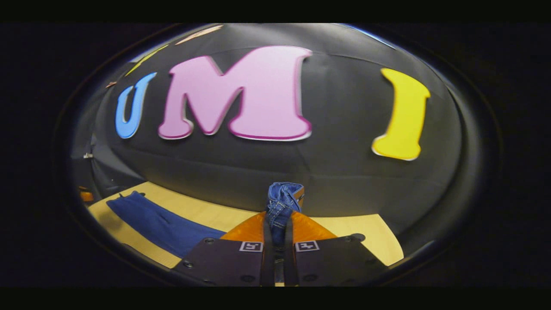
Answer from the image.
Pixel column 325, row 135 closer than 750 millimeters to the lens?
yes
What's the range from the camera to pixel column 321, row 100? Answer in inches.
11.5
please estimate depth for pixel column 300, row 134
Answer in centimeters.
33.6
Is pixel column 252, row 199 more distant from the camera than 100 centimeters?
no
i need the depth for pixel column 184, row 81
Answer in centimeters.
29.2
